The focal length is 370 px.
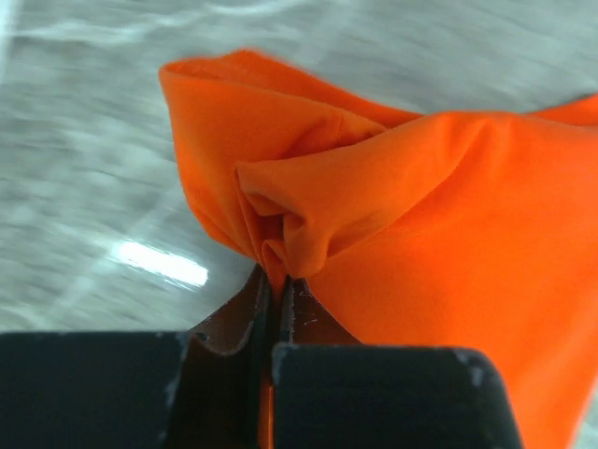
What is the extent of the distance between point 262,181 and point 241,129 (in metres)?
0.03

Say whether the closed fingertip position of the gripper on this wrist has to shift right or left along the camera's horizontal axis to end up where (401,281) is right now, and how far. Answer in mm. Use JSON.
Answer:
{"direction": "right", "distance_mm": 56}

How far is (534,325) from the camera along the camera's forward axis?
193mm

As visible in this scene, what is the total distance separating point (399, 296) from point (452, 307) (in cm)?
3.1

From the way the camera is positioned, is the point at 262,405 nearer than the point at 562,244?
Yes

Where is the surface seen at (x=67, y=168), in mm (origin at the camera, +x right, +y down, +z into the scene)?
(-102, -26, 160)

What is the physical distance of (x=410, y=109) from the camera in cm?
17.3

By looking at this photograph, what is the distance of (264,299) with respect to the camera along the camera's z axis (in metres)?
0.10

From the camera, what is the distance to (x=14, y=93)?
150mm

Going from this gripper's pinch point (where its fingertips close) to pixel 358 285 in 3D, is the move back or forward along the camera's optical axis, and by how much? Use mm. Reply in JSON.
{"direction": "forward", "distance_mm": 23}

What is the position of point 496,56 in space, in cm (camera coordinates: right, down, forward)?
(9.4, -8.1, 17.2)

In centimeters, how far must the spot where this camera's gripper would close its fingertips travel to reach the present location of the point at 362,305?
4.8

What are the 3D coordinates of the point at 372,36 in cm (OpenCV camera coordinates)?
(3.3, -8.5, 16.2)

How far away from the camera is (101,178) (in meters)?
0.16

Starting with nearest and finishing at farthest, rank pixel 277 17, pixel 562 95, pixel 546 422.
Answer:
pixel 277 17 < pixel 562 95 < pixel 546 422

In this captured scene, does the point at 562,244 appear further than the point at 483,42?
Yes

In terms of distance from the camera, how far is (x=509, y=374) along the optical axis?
0.20m

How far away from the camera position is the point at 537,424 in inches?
8.13

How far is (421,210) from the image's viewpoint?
0.556 ft

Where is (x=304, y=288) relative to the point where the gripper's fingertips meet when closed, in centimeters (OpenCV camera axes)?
(0.8, 0.1, -3.7)

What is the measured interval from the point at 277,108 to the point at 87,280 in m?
0.12

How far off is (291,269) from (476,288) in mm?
107

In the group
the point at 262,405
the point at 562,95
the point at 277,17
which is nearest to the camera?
the point at 262,405

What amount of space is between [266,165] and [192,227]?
0.06 metres

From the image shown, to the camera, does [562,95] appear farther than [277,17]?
Yes

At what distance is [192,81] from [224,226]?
0.06 meters

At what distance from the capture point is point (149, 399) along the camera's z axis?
30mm
